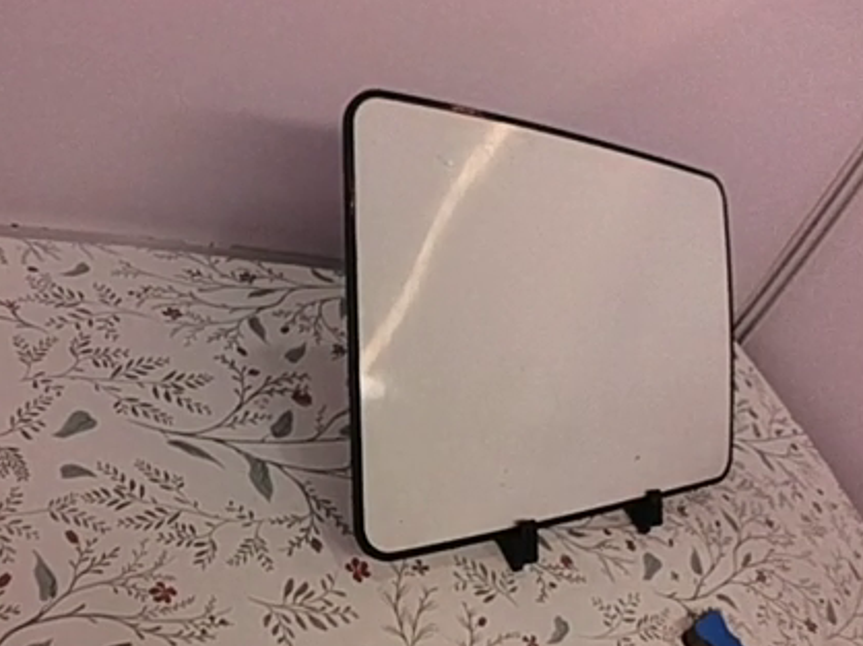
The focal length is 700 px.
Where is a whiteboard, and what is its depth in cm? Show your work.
Location: (544, 351)
Endpoints: (536, 127), (544, 524)
Span in pixels = √((544 − 536)² + (524 − 127)²) = 397 px
True span ≈ 28.9 cm
Depth = focal length × true span ÷ span in pixels = 700 × 28.9 ÷ 397 = 51.0 cm
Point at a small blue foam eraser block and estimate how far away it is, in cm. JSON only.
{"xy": [709, 636], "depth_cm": 49.0}
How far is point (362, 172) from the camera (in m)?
0.411
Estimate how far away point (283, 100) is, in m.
0.564
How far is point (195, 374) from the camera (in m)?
0.511
